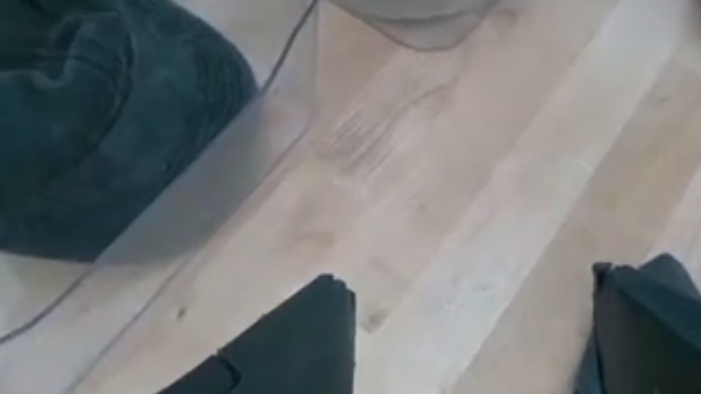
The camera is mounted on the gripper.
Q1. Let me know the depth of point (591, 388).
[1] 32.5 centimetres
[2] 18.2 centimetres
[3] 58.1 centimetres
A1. 1

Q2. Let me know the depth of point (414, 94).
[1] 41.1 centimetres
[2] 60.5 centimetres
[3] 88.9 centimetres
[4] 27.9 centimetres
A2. 1

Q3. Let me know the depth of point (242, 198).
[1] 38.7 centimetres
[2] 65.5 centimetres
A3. 1

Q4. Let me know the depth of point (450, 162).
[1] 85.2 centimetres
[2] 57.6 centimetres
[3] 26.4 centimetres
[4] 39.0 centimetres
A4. 4

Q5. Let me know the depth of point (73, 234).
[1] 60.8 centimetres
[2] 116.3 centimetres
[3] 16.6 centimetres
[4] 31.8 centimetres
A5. 4

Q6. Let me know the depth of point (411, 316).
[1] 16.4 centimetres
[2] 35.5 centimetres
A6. 2

